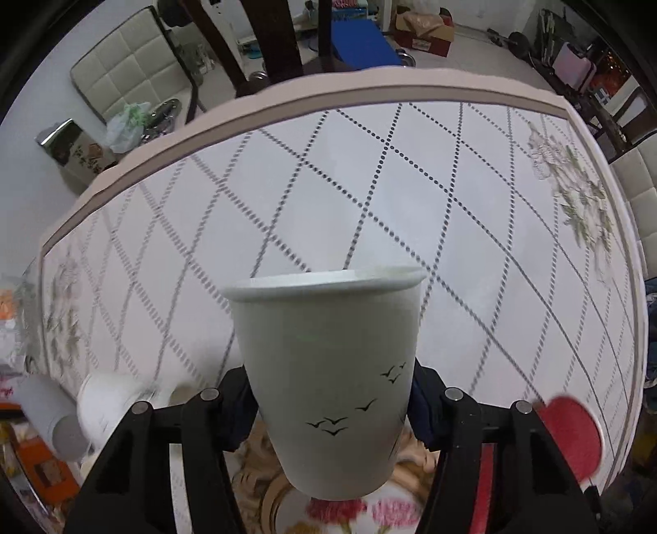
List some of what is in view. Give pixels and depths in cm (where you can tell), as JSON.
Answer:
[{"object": "red cup", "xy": [568, 435]}, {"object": "tabletop", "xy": [369, 197], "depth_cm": 17.9}, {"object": "floral medallion", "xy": [361, 513]}, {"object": "white cup", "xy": [332, 382], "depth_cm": 6.9}]

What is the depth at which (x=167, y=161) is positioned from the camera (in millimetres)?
198

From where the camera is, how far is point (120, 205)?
196 millimetres

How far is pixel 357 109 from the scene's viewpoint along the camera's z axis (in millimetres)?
192

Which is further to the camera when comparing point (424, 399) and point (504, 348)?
point (504, 348)

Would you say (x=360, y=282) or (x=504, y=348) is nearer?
(x=360, y=282)

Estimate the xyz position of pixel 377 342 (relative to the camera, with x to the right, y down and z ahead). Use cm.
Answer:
(1.3, 1.8, 6.9)

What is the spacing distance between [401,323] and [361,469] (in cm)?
6.6

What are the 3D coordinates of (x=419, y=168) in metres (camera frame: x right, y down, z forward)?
(0.072, -0.088, 0.180)

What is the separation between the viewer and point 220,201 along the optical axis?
7.31 inches

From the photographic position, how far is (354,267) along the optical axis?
0.172m

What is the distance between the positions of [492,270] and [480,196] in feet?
0.204

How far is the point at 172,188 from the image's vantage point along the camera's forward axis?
0.192 meters

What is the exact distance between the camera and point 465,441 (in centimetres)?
5.3

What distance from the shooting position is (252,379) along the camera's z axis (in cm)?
8.1

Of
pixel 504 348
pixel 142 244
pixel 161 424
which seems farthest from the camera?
pixel 142 244

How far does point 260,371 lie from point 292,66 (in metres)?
0.880

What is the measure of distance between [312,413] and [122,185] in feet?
0.992
